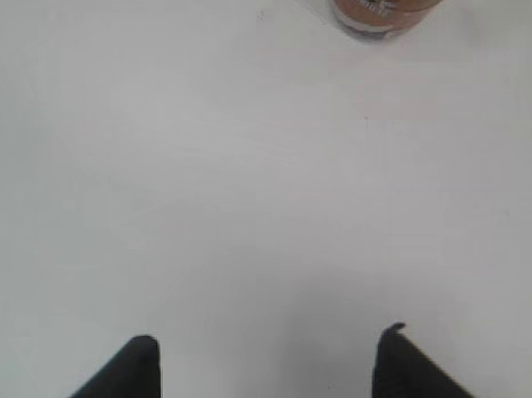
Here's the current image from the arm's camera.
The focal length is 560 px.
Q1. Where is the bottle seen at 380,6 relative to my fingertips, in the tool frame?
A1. right: 55mm, up: 76mm, forward: 184mm

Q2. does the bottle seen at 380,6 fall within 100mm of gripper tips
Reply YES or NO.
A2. NO

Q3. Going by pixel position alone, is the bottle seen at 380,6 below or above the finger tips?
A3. above

